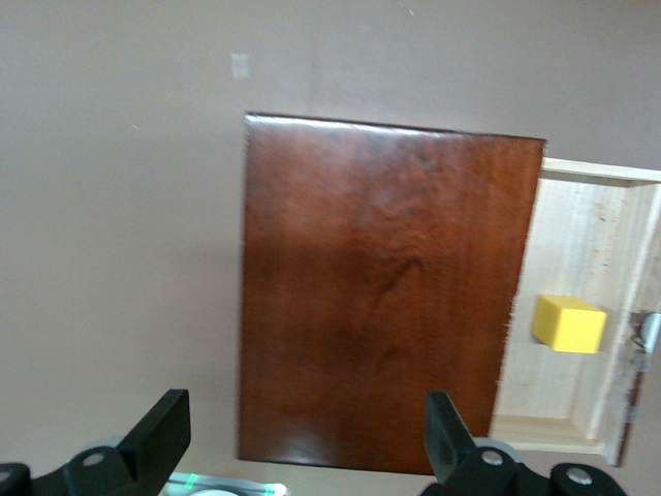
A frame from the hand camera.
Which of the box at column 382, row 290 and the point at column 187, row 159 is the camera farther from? The point at column 187, row 159 sits farther back.
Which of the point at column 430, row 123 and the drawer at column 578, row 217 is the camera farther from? The point at column 430, row 123 sits farther back.
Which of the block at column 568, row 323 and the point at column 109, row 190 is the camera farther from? The point at column 109, row 190 sits farther back.
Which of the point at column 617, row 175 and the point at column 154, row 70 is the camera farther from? The point at column 154, row 70 sits farther back.
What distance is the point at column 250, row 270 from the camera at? Roughly 36.6cm from the viewpoint.
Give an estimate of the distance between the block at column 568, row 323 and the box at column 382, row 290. Roughly 21.2cm in a straight line.
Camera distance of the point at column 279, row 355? Its depth is about 38.5cm.
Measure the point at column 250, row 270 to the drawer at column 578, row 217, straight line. ~36.5cm
